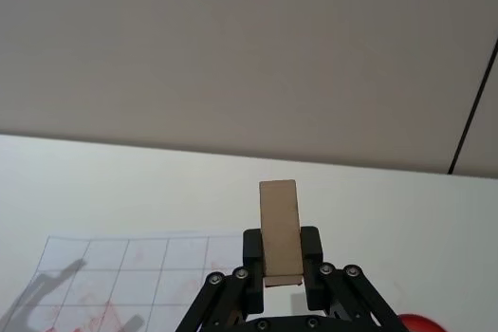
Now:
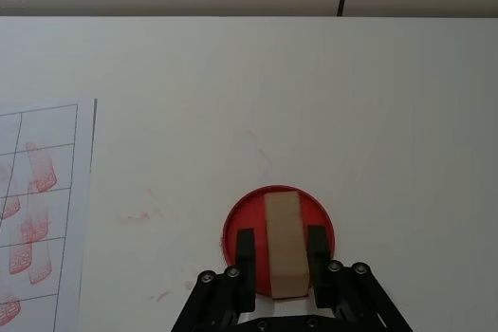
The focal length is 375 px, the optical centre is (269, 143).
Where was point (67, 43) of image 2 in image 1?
[233, 184]
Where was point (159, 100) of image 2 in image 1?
hidden
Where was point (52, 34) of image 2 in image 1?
[222, 177]
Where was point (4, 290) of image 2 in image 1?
out of view
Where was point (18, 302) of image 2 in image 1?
out of view
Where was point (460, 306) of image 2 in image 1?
out of view
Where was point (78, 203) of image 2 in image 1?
hidden
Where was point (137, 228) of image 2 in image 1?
out of view
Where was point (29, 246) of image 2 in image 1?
out of view
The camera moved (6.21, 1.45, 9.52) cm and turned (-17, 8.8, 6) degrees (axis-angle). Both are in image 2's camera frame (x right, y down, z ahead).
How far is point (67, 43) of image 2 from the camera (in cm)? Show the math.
Match in image 1: (233, 184)
Lens distortion: small
Corrected for the turn = (233, 184) rotated by (17, -8.8, -6) degrees = (171, 78)
Shift in x = 171 - 67 = 104 px
Pixels from centre = 171 - 269 = -98 px
Depth = (focal length * move right - pixels from centre * move ahead) / shift = (375 * 6.21 - (-98) * 9.52) / 104 = (2328.75 - (-932.96)) / 104 = 3261.71 / 104 = 31.4 cm
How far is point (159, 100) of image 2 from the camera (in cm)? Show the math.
Match in image 1: hidden, so can't triangulate
Estimated depth ≈ 28.3 cm
